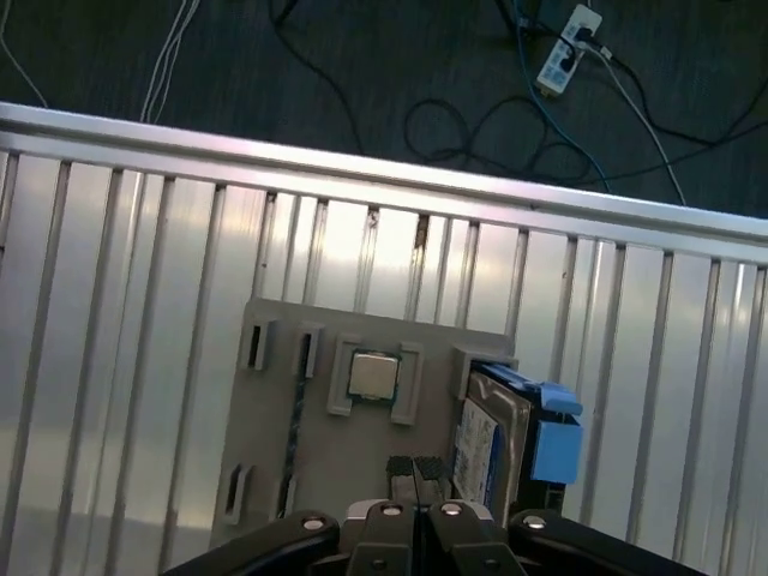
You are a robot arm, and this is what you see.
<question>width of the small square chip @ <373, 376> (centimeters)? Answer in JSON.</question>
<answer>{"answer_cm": 3.2}</answer>
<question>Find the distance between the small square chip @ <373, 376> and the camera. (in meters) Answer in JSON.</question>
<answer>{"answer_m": 0.347}</answer>
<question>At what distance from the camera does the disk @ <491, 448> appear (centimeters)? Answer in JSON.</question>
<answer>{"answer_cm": 25.7}</answer>
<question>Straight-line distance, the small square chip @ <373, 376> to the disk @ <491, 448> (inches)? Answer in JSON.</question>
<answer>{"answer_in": 4.5}</answer>
